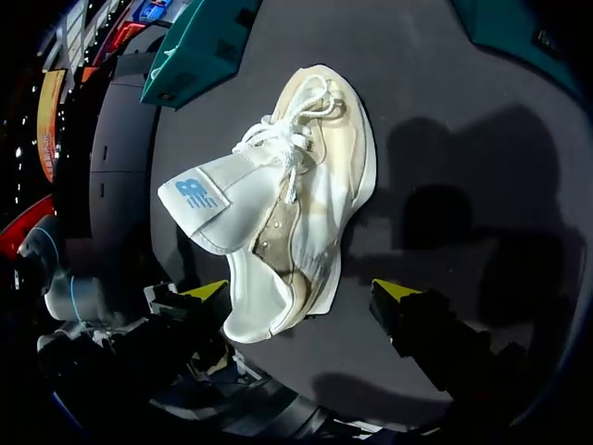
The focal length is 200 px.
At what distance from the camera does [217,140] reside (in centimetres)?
34.1

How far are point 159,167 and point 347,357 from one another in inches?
31.69

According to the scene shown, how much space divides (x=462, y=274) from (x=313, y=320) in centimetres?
19.7

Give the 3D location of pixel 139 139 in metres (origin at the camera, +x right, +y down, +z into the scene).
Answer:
(-1.869, -0.859, 1.586)

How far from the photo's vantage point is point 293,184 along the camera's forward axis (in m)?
0.130

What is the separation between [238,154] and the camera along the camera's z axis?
0.129m

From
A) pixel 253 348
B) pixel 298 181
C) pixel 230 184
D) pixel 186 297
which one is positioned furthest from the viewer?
pixel 253 348

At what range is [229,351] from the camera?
1.252m

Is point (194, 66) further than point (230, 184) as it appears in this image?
Yes

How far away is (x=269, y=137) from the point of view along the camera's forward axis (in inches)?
5.41

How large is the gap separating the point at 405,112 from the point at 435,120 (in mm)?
33

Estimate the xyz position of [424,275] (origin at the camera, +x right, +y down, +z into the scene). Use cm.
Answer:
(12.5, 6.3, 16.2)

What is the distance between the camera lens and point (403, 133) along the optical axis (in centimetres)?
16.5

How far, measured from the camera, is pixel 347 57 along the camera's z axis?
0.601ft

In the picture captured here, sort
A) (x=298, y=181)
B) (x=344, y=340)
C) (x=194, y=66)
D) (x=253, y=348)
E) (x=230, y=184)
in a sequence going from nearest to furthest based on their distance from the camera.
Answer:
(x=230, y=184)
(x=298, y=181)
(x=344, y=340)
(x=194, y=66)
(x=253, y=348)

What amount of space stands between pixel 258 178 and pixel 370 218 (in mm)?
124

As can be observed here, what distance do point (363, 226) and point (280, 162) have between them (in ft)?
0.376

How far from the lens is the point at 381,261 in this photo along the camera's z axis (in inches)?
7.43

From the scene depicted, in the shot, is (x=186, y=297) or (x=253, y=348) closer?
(x=186, y=297)

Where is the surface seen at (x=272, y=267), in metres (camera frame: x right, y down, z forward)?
(-0.019, 0.037, 0.130)

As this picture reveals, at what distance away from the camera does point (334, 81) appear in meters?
0.146

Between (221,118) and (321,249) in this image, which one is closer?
(321,249)

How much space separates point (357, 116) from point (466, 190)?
0.405 feet
